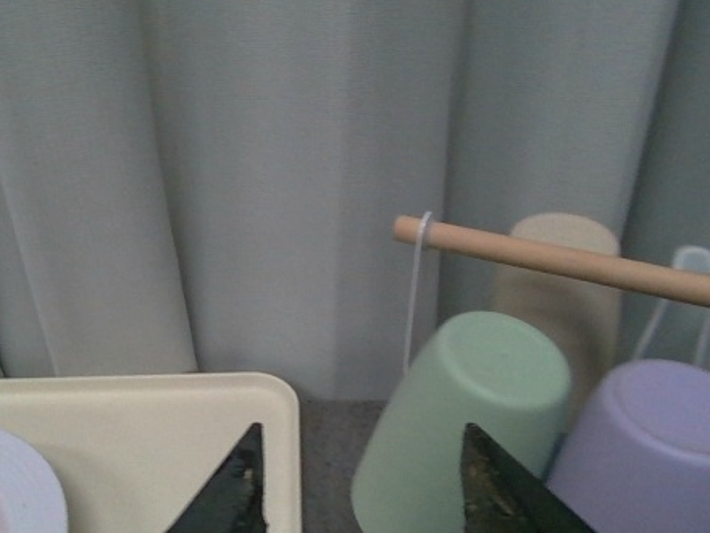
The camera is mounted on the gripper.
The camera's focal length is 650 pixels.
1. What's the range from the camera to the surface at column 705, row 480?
Roughly 208 mm from the viewpoint.
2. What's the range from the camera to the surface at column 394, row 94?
Roughly 361 mm from the viewpoint.
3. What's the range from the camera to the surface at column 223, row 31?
Roughly 346 mm from the viewpoint.
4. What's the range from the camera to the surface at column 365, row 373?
Roughly 456 mm from the viewpoint.
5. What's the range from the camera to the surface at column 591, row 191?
Roughly 399 mm from the viewpoint.
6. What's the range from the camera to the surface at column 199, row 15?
Roughly 345 mm from the viewpoint.
